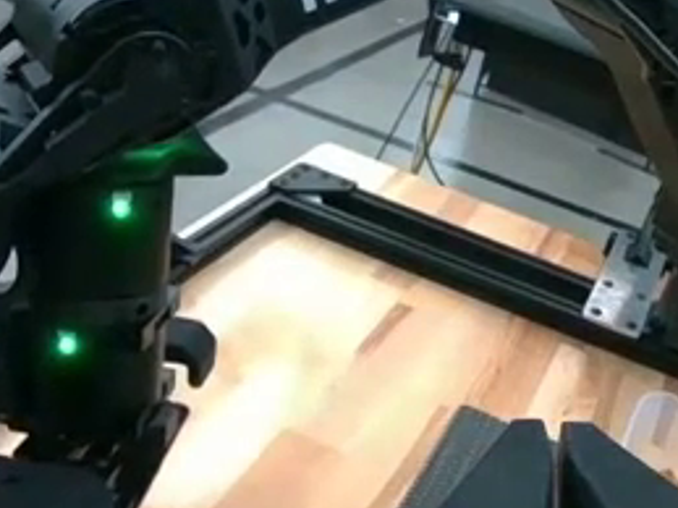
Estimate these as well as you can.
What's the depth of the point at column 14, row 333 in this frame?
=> 35.5cm
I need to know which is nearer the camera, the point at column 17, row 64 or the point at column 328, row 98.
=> the point at column 17, row 64
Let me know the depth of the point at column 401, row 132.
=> 312.0cm
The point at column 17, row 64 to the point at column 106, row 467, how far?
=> 15.9cm
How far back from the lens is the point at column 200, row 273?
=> 66.6cm
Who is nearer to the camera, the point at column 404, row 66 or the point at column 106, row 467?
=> the point at column 106, row 467
